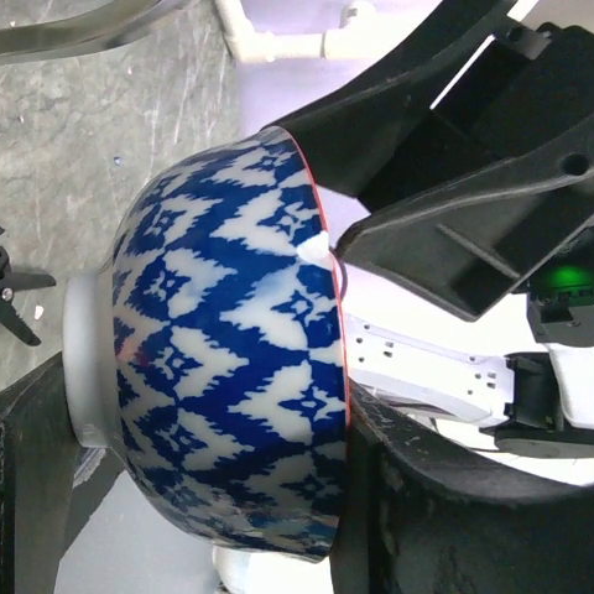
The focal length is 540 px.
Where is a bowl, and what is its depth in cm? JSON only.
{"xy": [206, 365], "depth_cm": 10.0}
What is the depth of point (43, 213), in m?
0.365
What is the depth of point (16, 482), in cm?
9.4
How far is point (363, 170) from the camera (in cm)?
22.6
